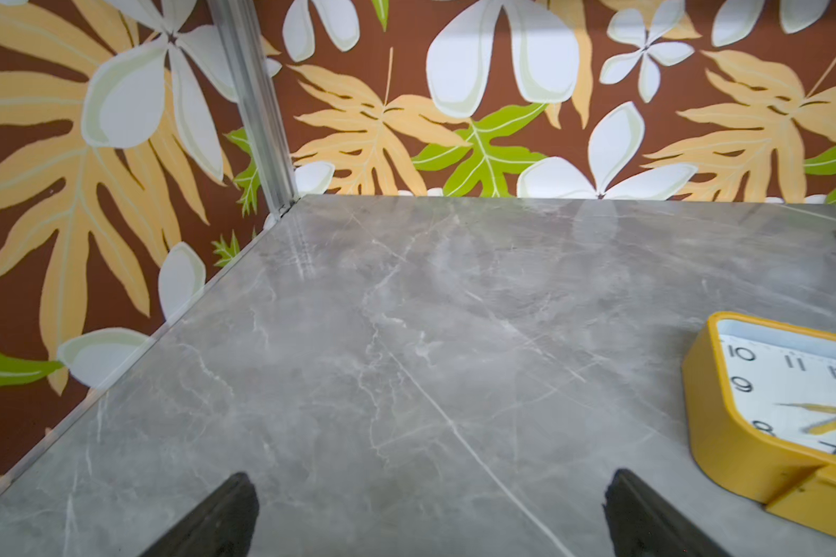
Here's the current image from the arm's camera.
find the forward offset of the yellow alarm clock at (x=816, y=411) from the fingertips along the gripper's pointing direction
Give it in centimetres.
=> Approximately 7.9 cm
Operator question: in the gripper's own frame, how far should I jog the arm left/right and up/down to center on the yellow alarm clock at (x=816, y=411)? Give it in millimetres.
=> Right by 205 mm, down by 50 mm
